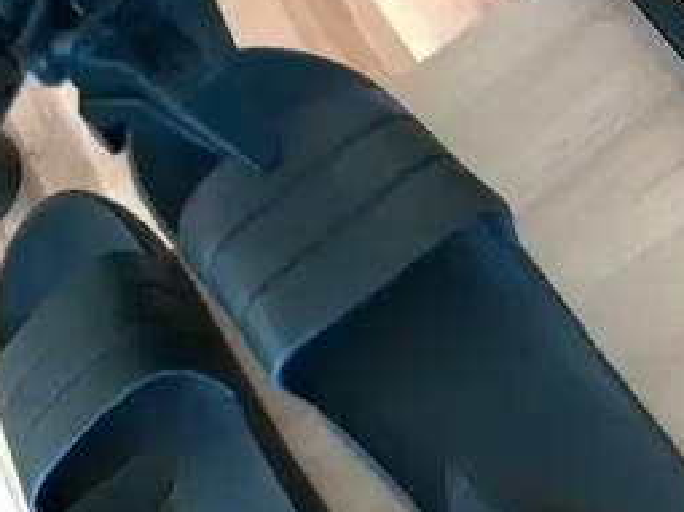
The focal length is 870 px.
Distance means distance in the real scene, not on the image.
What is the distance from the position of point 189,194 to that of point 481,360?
12.2 centimetres

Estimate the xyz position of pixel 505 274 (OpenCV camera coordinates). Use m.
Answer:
(0.056, 0.007, 0.311)

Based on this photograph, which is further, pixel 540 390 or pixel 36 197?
pixel 36 197

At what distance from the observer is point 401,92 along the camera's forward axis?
0.389m

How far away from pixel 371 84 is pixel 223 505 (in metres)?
0.172

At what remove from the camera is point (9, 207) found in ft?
2.091

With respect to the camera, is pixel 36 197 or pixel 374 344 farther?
pixel 36 197

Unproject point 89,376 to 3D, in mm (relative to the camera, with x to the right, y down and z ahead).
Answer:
(-98, 47, 328)

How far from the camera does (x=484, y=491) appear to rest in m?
0.093

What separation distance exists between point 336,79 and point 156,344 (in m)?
0.121

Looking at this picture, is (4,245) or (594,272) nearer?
(594,272)

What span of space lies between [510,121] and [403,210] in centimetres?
10.0

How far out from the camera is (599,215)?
34.7 cm

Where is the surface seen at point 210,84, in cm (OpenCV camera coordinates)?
(-4.6, -5.9, 30.5)

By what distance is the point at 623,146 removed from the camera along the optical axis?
35.1cm

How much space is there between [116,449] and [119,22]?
17.3 centimetres

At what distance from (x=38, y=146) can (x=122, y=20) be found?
0.387m

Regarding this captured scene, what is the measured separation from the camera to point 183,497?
34.8 cm

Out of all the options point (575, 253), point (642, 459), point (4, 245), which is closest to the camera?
point (642, 459)

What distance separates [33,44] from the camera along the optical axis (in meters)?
0.290

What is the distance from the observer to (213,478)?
1.132 ft

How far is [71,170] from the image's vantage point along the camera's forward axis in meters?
0.631

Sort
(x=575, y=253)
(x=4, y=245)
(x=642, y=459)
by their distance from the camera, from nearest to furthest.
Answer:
(x=642, y=459), (x=575, y=253), (x=4, y=245)
